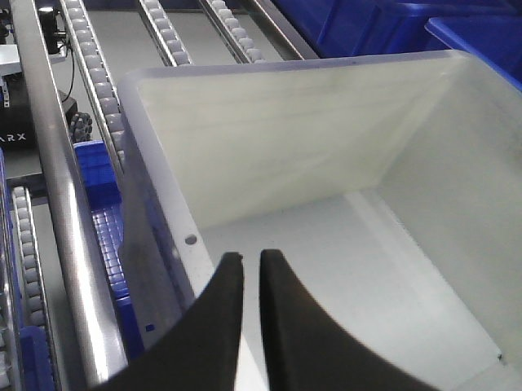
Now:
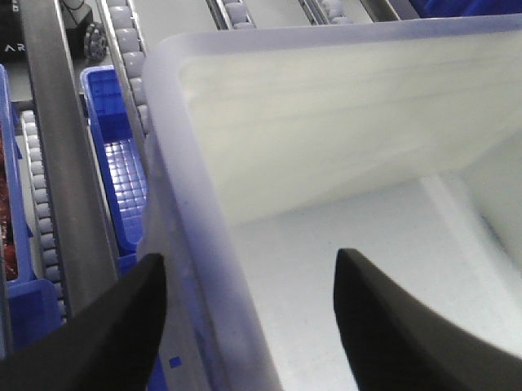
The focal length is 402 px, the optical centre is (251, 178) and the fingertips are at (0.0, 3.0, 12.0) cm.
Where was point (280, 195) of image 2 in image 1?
[228, 198]
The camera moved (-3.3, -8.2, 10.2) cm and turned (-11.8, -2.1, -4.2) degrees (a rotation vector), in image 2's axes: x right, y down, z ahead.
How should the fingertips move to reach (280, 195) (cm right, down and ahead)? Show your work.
Match in image 1: (228, 198)
Lens distortion: small
Corrected for the turn = (228, 198) rotated by (11.8, 2.1, 4.2) degrees = (244, 114)
Disparity in y = 114 - 195 = -81 px
Pixels from centre = 114 - 178 = -64 px
Depth = (focal length × move down - pixels from centre × move ahead) / disparity = (402 × (-8.2) - (-64) × 10.2) / (-81) = (-3296.4 - (-652.8)) / (-81) = -2643.6 / (-81) = 32.6 cm
Right of the camera = (x - centre x) × depth / focal length = (280 - 251) × 32.6 / 402 = 2.4 cm
Down from the camera = (y - centre y) × depth / focal length = (195 - 178) × 32.6 / 402 = 1.4 cm
Offset = (right, down, depth) - fingertips = (2.4, 1.4, 32.6) - (0.0, 3.0, 12.0) = (2.4, -1.6, 20.6) cm
Is that point where the fingertips would close? no
